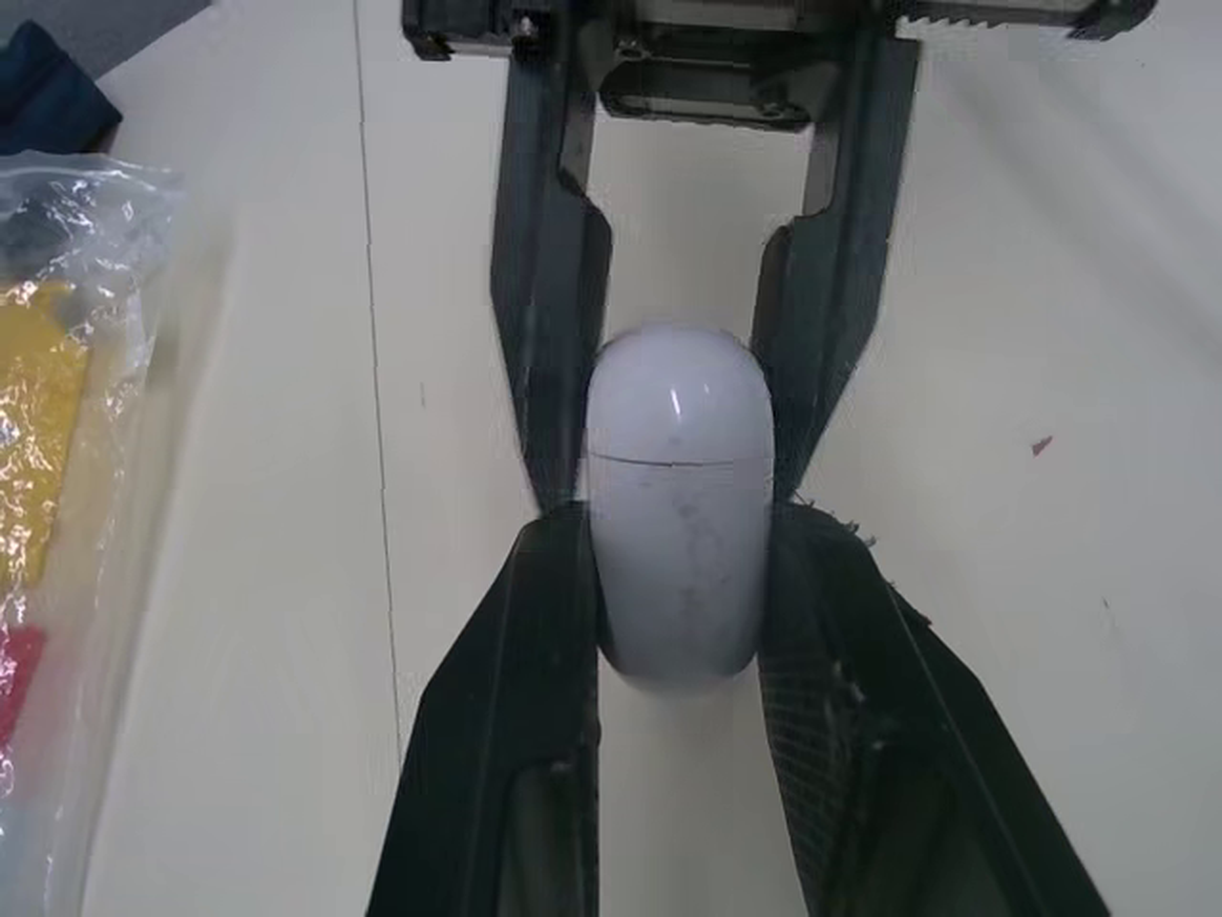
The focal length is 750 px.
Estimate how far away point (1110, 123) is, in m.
0.239
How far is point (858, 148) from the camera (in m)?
0.105
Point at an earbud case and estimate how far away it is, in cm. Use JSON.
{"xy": [678, 507], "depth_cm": 7.7}
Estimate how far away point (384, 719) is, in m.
0.265
